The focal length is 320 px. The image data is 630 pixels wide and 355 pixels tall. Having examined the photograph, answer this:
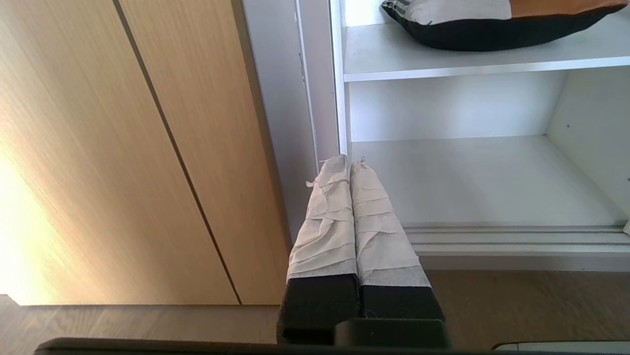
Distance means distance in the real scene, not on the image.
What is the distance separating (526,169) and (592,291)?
387 mm

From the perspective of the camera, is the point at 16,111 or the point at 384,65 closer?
the point at 16,111

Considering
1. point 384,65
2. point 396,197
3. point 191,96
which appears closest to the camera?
point 191,96

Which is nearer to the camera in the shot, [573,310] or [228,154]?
[228,154]

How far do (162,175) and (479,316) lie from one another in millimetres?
740

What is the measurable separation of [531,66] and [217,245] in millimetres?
715

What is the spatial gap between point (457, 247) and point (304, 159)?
0.478 meters

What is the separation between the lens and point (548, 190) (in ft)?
3.059

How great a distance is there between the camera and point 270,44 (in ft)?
1.750

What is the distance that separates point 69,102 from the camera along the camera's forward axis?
0.474 meters

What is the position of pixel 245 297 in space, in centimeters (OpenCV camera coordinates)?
(-16.4, 26.4, 73.5)

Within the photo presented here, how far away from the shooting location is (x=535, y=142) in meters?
1.096

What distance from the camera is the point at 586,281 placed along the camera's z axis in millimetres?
786

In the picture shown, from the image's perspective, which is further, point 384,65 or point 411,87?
point 411,87

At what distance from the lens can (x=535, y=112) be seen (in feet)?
3.594

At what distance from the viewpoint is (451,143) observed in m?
1.166

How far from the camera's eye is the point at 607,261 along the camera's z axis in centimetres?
80.3

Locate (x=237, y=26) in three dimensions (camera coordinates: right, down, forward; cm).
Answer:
(-10.5, -20.7, 42.2)

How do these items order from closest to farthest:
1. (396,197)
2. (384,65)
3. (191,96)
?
(191,96) < (384,65) < (396,197)

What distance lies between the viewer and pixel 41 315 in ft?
2.719

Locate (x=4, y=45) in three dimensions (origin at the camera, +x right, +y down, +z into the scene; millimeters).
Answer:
(-425, -186, 431)

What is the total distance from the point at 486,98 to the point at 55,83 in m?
1.156

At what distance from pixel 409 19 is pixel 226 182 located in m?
0.492
